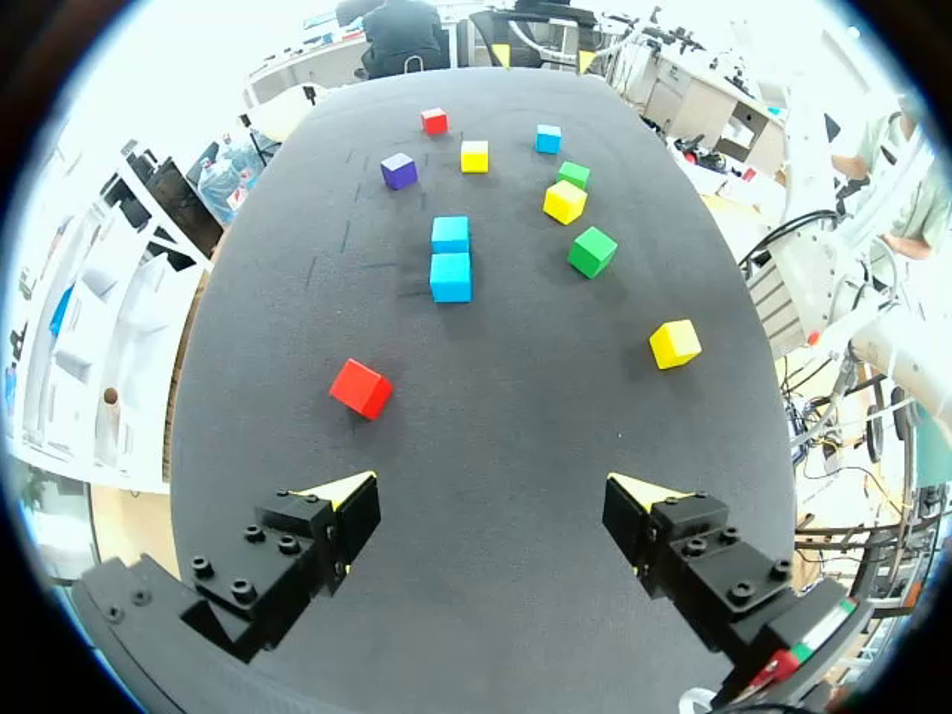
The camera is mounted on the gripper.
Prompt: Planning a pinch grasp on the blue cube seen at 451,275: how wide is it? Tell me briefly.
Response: The blue cube seen at 451,275: about 3.1 cm.

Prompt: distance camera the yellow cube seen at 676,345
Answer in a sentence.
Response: The yellow cube seen at 676,345 sits about 21.5 cm away.

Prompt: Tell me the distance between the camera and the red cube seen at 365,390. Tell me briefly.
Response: Roughly 20.2 cm.

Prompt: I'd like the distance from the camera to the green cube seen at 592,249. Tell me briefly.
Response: Looks like 24.6 cm.

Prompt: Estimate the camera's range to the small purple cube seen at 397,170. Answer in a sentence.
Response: It's roughly 28.6 cm from the lens.

